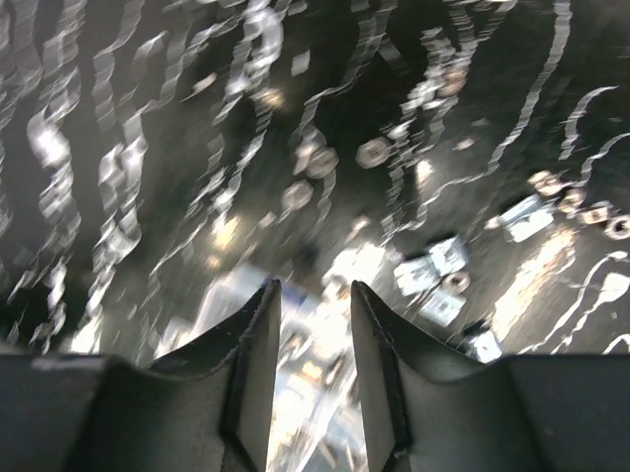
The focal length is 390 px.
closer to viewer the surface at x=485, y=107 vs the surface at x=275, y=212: The surface at x=485, y=107.
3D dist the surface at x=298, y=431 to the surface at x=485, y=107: 0.25 m.
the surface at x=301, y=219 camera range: 0.25 m.
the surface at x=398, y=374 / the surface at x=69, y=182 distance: 0.28 m.
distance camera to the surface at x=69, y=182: 0.27 m.
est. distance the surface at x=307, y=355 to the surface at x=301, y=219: 0.10 m.
